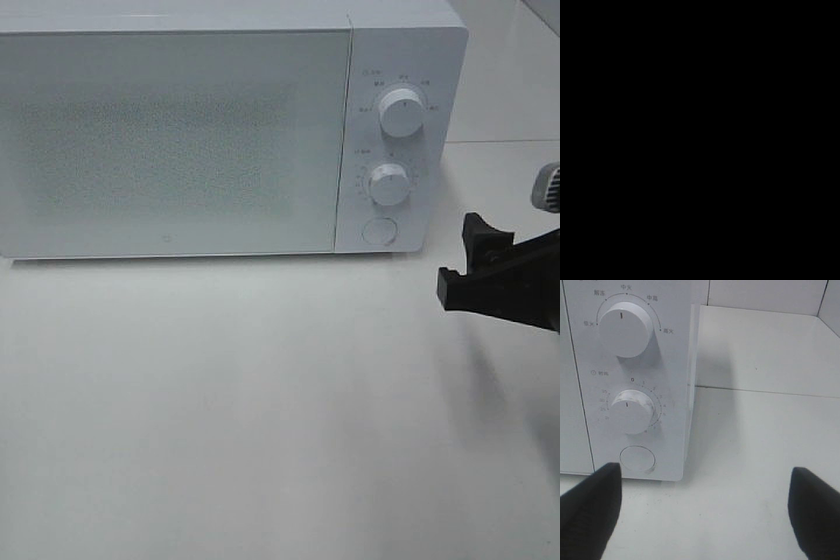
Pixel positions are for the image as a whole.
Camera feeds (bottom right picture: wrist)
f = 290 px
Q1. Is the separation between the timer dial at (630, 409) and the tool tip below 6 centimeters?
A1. no

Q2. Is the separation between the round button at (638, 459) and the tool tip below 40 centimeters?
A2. yes

